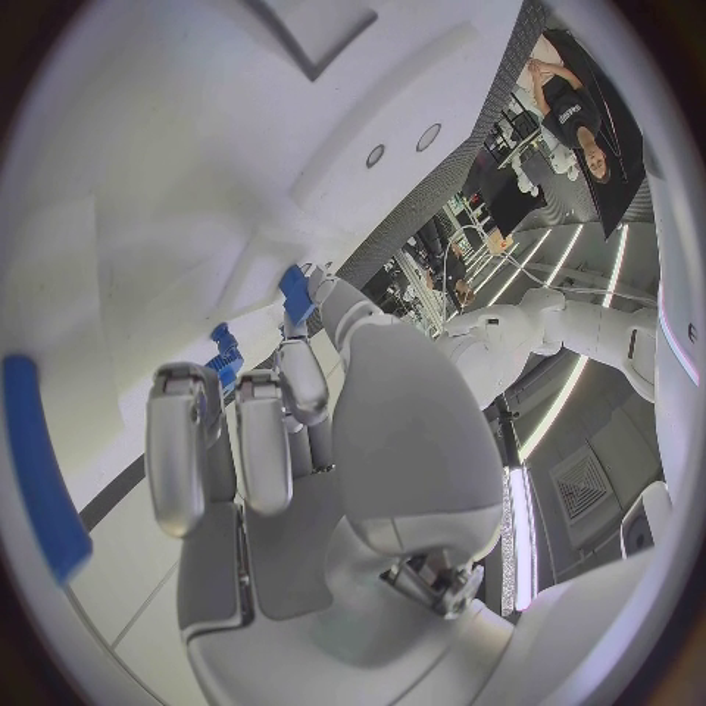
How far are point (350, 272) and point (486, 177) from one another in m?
3.26

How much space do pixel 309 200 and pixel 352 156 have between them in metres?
0.03

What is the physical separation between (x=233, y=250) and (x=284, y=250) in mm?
37

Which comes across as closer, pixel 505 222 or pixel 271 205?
pixel 271 205

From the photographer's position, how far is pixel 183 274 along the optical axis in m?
0.06

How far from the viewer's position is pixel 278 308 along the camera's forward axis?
0.18 metres

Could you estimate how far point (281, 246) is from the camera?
0.10m

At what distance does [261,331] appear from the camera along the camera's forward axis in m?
0.20

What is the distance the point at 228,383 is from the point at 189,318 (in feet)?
0.29

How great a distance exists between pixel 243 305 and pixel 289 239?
0.05 m

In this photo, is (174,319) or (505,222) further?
(505,222)

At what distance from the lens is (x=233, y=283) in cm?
9.5

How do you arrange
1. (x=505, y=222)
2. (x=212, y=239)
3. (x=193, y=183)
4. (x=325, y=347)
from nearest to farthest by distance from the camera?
(x=193, y=183) → (x=212, y=239) → (x=325, y=347) → (x=505, y=222)

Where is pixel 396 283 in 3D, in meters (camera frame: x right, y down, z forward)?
(0.476, -0.536, 1.807)

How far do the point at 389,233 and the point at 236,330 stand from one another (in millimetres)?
261

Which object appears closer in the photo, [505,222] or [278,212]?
[278,212]

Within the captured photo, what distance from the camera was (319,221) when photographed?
109mm

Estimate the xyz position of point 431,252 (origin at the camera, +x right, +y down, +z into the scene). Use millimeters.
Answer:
(312, -296, 652)

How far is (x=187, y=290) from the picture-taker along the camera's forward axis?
0.07 metres

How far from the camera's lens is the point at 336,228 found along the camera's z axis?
0.13m

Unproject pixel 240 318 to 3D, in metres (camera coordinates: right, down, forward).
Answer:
(-0.078, -0.021, 0.134)

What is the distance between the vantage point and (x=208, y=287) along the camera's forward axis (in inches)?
3.18

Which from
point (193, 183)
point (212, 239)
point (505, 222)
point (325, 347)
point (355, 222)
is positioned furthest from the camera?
point (505, 222)
